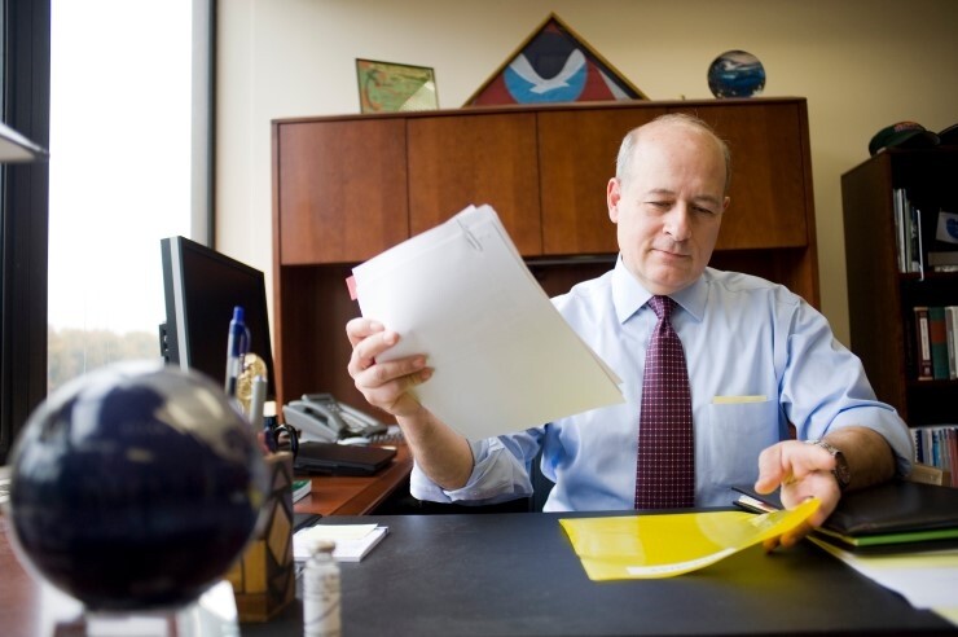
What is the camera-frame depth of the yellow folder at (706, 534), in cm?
73.9
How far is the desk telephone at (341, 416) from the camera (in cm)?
220.3
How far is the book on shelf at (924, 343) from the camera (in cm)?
246.7
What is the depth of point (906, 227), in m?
2.45
